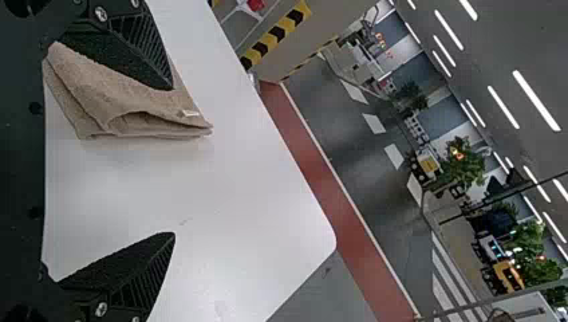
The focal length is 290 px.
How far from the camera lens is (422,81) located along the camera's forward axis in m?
10.622

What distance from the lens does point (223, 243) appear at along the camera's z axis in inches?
13.22

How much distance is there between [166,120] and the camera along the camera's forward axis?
13.36 inches

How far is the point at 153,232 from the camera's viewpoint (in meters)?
0.277

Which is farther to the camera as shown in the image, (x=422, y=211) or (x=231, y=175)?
(x=422, y=211)

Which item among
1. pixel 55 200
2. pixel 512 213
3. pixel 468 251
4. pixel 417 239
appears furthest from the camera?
pixel 512 213

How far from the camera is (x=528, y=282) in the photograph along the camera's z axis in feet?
26.496

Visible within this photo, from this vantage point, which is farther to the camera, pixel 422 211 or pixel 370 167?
pixel 422 211

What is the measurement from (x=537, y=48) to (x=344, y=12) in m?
4.677

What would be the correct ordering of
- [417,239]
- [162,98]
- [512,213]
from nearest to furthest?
[162,98] < [417,239] < [512,213]

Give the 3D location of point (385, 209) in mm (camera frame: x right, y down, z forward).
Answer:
(1368, 709, 4104)

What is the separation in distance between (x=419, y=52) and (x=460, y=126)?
3.086 meters

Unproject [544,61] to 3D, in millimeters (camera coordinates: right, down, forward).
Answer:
(4548, -1751, 5123)

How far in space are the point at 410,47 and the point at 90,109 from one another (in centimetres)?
1192.5

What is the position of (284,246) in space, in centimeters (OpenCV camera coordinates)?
(-0.5, 12.6, 42.5)

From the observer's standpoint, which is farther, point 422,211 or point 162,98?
point 422,211

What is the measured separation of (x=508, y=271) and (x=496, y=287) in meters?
0.536

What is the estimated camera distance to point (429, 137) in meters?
11.106

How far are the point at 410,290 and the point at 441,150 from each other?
9056mm

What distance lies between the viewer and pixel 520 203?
35.426 feet

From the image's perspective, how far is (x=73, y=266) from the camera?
0.214 meters

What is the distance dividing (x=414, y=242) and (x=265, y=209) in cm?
465.0

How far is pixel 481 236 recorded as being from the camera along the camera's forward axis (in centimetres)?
984.5
